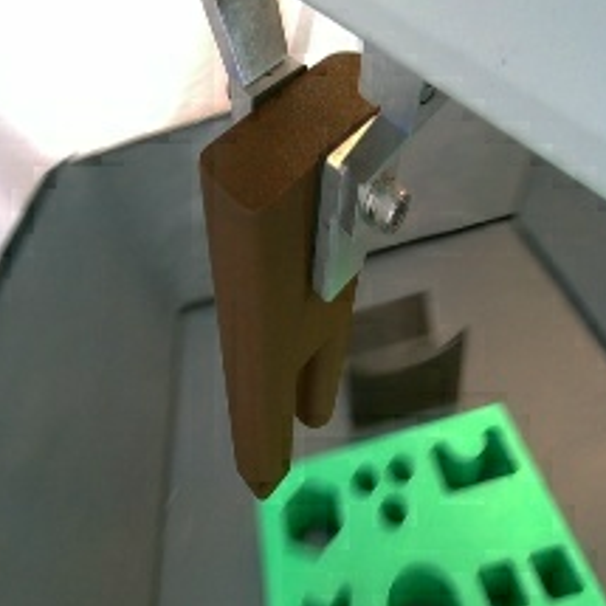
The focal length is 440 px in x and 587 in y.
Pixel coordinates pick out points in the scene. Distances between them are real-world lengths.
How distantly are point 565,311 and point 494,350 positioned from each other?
99 millimetres

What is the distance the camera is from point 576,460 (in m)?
0.42

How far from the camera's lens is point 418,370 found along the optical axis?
45.1 cm

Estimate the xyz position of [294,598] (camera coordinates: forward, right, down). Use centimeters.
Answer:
(33.0, -0.6, 17.0)

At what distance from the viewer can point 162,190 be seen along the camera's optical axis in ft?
2.17

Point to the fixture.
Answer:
(398, 359)

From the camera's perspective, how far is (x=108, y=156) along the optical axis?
66.5cm

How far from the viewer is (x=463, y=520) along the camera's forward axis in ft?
1.15

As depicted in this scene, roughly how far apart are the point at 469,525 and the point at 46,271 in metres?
0.48

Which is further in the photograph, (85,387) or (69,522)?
(85,387)

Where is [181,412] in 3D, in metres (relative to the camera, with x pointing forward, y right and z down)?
(0.529, -0.149, 0.101)

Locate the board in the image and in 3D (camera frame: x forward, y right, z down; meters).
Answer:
(443, 570), at (0.329, 0.105, 0.150)

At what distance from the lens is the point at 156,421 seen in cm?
49.9

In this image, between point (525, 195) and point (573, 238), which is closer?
point (573, 238)

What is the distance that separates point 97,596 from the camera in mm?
353

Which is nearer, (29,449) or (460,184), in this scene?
(29,449)

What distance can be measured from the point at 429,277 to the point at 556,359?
0.17 meters

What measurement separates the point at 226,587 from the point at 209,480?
9.4 centimetres

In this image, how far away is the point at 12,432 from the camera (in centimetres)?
37.1
